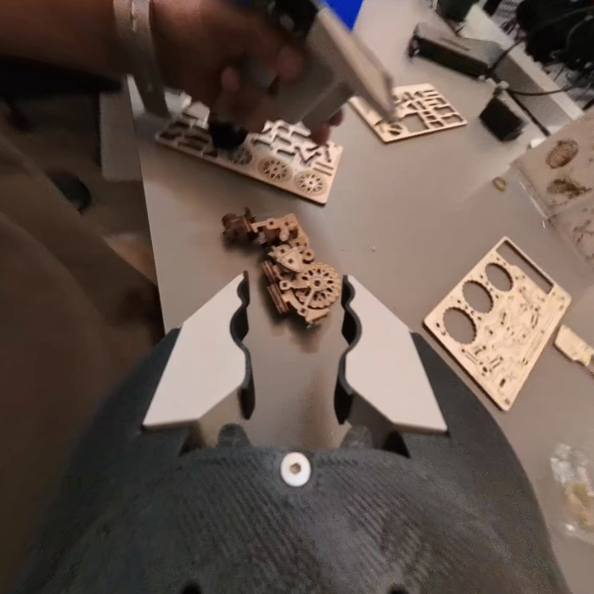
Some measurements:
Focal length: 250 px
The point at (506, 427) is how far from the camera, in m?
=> 0.191
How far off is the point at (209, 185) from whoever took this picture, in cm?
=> 21.9
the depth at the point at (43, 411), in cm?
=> 10.9
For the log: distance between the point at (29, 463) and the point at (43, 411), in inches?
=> 0.8
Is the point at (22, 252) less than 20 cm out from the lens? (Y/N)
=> Y.
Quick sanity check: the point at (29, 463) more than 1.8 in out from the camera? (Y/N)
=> Y.
